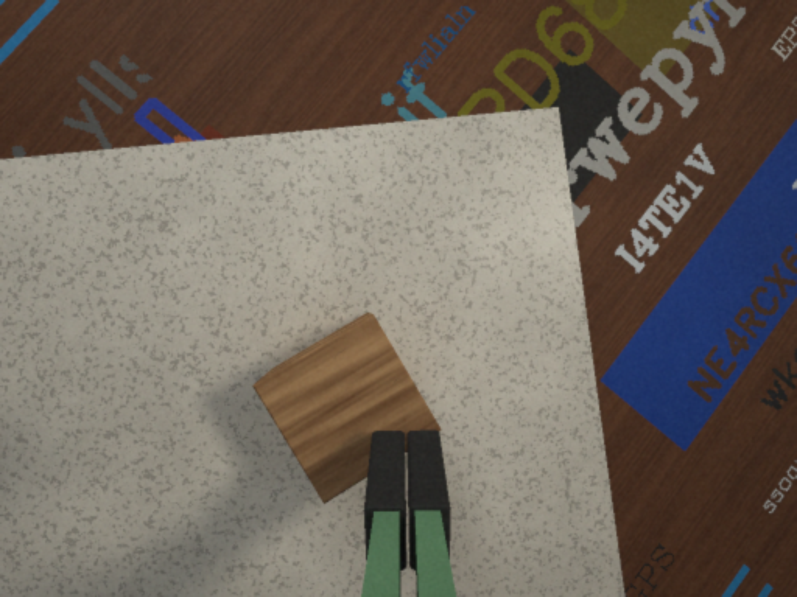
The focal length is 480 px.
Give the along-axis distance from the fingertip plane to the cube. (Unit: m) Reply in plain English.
0.008 m along the approach axis.
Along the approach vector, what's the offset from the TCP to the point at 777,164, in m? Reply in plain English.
Something like 0.099 m.
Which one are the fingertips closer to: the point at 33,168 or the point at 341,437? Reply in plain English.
The point at 341,437 sits closer.
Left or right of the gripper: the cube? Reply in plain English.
The answer is left.
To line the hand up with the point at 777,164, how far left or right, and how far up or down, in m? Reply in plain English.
Shift it 0.167 m right and 0.084 m up.
